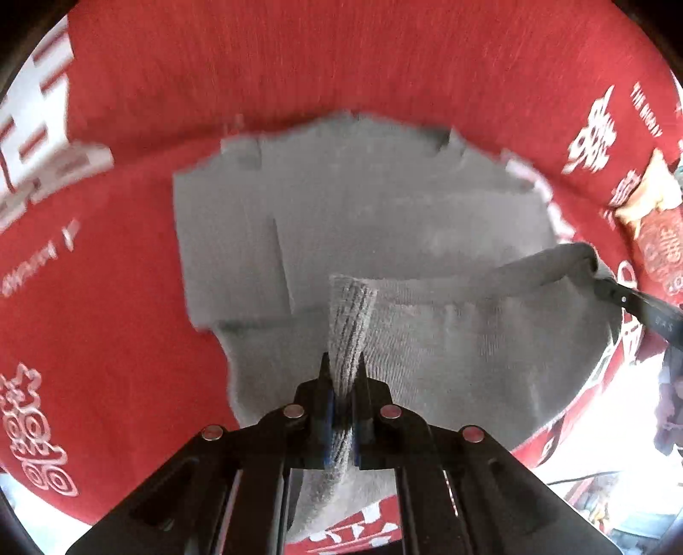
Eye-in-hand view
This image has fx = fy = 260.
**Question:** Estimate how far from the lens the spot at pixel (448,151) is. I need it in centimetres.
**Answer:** 29.5

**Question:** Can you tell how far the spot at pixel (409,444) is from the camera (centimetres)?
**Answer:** 6.2

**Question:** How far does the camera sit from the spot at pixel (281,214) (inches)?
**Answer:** 8.8

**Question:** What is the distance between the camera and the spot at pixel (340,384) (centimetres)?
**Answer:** 10.0

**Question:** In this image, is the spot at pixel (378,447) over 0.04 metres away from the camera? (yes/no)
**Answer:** yes

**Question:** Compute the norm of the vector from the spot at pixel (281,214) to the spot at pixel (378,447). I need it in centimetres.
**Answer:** 20.3

